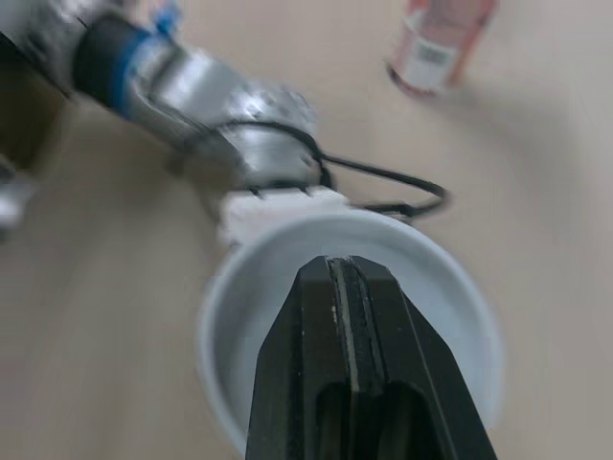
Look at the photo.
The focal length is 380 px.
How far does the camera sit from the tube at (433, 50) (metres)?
approx. 0.302 metres

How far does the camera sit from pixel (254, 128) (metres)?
approx. 0.210 metres

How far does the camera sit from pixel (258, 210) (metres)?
approx. 0.177 metres

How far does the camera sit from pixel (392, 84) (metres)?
approx. 0.345 metres

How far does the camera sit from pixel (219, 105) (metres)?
approx. 0.216 metres

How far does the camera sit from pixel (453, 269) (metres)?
approx. 0.099 metres

